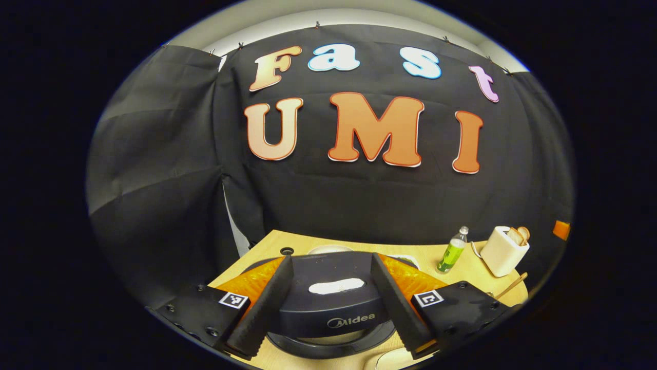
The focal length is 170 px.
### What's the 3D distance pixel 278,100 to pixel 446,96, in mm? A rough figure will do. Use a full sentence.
As the crow flies, pixel 278,100 to pixel 446,96 is 729 mm.

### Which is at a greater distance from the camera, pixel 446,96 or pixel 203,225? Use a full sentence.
Of the pair pixel 446,96 and pixel 203,225, the one farther out is pixel 203,225.

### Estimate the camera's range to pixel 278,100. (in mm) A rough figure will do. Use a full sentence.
The estimated depth of pixel 278,100 from the camera is 612 mm.

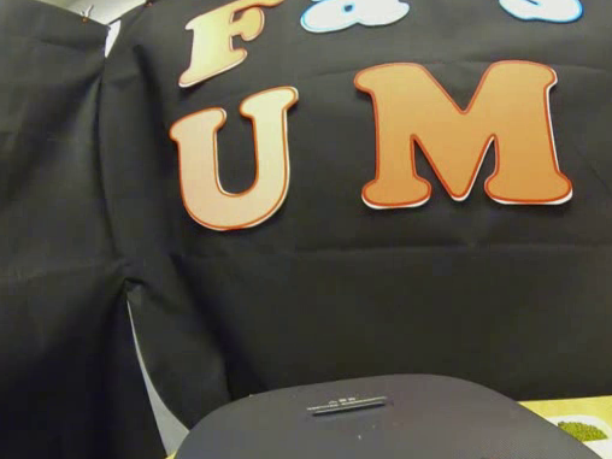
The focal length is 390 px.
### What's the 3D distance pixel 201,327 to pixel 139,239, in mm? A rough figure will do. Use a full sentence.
As the crow flies, pixel 201,327 to pixel 139,239 is 317 mm.

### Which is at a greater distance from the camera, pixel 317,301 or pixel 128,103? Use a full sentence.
Of the pair pixel 317,301 and pixel 128,103, the one farther out is pixel 128,103.

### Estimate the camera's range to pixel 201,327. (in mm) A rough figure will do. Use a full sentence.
The estimated depth of pixel 201,327 from the camera is 977 mm.

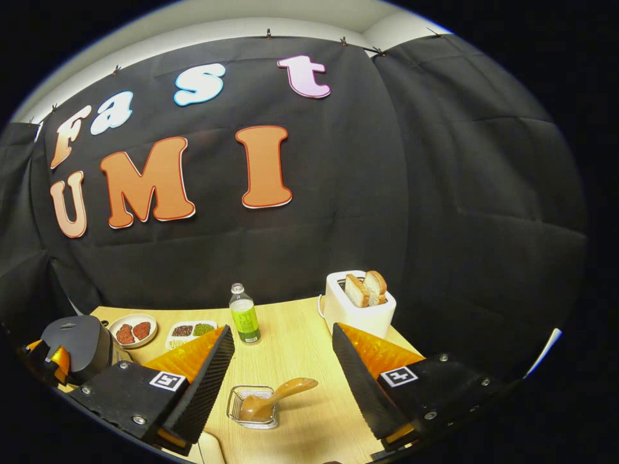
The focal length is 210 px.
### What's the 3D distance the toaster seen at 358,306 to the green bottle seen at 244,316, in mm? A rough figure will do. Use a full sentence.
As the crow flies, the toaster seen at 358,306 to the green bottle seen at 244,316 is 261 mm.

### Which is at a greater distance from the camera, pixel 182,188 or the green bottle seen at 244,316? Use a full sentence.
Of the pair pixel 182,188 and the green bottle seen at 244,316, the one farther out is pixel 182,188.

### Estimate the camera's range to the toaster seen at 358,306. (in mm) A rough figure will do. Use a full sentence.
The estimated depth of the toaster seen at 358,306 from the camera is 404 mm.

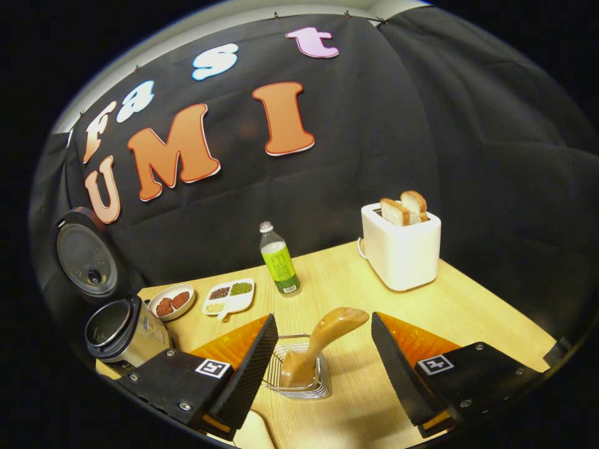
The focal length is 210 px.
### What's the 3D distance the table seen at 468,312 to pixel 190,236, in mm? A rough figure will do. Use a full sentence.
As the crow flies, the table seen at 468,312 to pixel 190,236 is 831 mm.

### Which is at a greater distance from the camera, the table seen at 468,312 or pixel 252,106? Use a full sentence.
Of the pair the table seen at 468,312 and pixel 252,106, the one farther out is pixel 252,106.

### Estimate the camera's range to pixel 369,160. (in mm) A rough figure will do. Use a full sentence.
The estimated depth of pixel 369,160 from the camera is 611 mm.

